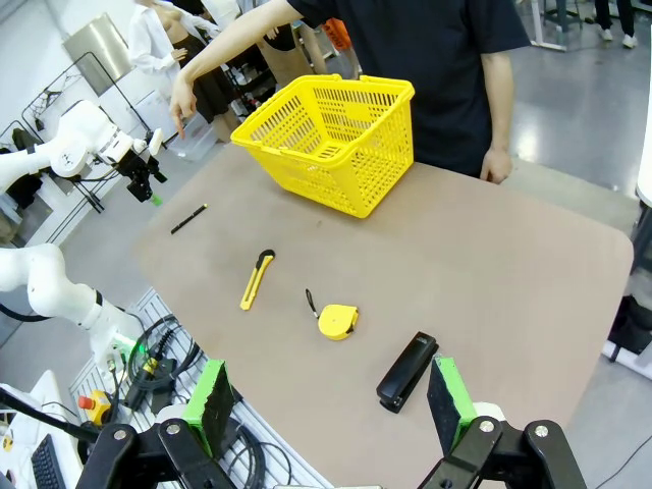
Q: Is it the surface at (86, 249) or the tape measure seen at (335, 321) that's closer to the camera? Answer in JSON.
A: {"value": "tape measure seen at (335, 321)"}
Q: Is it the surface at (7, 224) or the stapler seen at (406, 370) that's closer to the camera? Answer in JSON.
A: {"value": "stapler seen at (406, 370)"}
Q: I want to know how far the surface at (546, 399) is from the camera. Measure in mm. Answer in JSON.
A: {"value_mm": 412}
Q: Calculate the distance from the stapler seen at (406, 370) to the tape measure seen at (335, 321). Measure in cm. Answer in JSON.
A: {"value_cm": 15.9}
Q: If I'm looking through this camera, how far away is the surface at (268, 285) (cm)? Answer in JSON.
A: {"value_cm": 73.4}
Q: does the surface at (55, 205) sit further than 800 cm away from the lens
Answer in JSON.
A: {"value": false}
